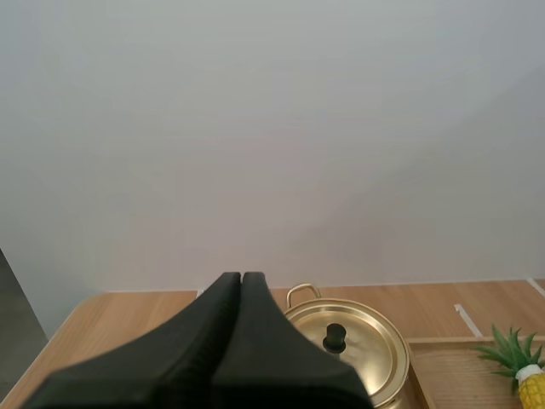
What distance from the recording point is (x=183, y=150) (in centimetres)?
49.6

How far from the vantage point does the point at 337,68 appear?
444 millimetres

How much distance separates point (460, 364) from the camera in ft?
1.457

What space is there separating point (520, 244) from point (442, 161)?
0.765ft

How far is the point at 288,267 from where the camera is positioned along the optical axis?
59.5cm

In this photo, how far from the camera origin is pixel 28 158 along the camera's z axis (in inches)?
19.66

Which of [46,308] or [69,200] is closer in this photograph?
[69,200]

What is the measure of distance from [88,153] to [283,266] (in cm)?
36.4

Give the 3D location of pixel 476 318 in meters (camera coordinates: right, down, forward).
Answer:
(0.319, 0.185, 0.529)

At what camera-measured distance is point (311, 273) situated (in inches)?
23.69

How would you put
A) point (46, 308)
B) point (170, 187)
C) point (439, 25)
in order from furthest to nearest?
point (46, 308) > point (170, 187) > point (439, 25)

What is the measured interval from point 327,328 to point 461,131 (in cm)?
34.5

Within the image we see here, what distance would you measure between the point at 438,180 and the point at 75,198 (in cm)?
58.2

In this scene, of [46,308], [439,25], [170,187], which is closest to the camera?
[439,25]

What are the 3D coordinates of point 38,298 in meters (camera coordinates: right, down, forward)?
(-0.450, 0.178, 0.615)

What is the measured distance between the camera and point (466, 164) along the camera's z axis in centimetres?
51.0

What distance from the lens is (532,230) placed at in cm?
56.7

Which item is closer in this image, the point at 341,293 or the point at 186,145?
the point at 186,145

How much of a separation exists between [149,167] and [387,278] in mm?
455

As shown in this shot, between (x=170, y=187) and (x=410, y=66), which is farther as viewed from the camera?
(x=170, y=187)

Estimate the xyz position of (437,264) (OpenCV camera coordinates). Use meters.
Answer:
(0.287, 0.110, 0.596)

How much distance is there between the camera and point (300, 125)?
0.480m

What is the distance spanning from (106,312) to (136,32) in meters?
0.446
